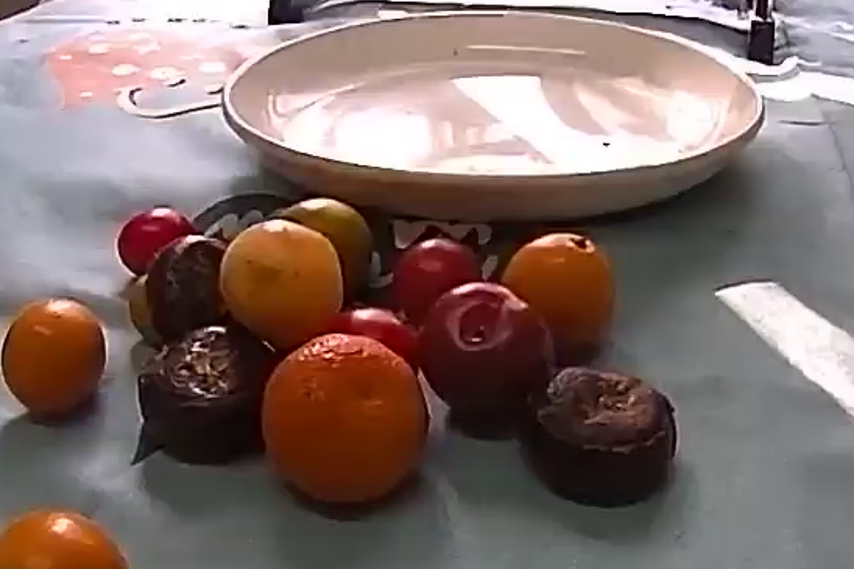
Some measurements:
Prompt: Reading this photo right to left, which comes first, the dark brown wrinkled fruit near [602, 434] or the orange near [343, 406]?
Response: the dark brown wrinkled fruit

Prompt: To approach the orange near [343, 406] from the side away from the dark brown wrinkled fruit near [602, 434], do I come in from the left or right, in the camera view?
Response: left

